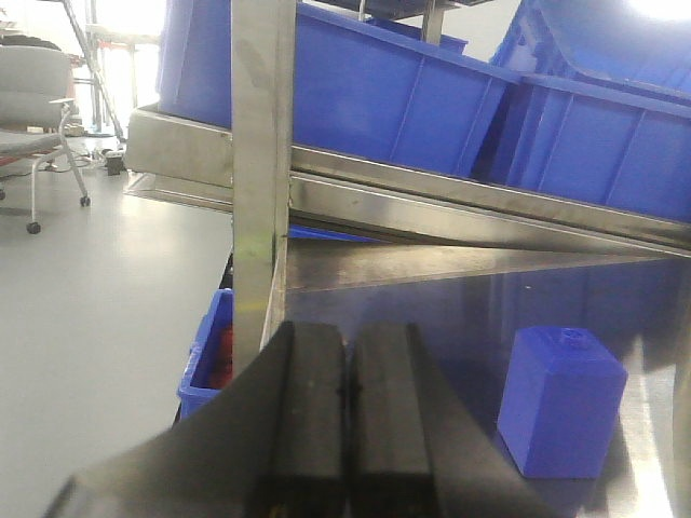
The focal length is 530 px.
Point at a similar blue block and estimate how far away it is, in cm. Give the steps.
Location: (565, 380)
Edges: (546, 477), (576, 329)
Size in the image = sqrt((576 - 546)^2 + (477 - 329)^2) = 151 px
Physical size: about 8.3 cm
Depth = focal length * physical size / size in the image = 530 * 8.3 / 151 = 29.1 cm
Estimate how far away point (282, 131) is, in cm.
58.8
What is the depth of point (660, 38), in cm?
92.6
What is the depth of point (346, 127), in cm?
70.0
